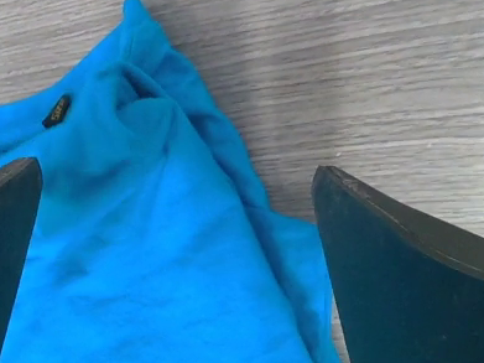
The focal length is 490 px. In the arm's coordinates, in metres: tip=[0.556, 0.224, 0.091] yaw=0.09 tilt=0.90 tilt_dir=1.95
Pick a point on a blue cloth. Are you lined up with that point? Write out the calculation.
Blue cloth: pixel (173, 299)
Spot straight below the gripper: (209, 164)
Gap right in the image ≈ -0.013 m
Gap up in the image ≈ -0.053 m
Image right, in the arm's axes = (cos(yaw), sin(yaw)) = (cos(0.09), sin(0.09)) = (0.996, 0.090)
Image up, in the arm's axes = (-sin(yaw), cos(yaw)) = (-0.090, 0.996)
Move = gap right * image right + gap up * image up = -0.013 * (0.996, 0.090) + (-0.053) * (-0.090, 0.996) = (-0.008, -0.054) m
New position = tip + move = (0.556, 0.224) + (-0.008, -0.054) = (0.548, 0.170) m
Length of the move = sqrt((-0.008)^2 + (-0.054)^2) = 0.055 m
Lined up (within 0.02 m)? 0.055 >= 0.02, so no
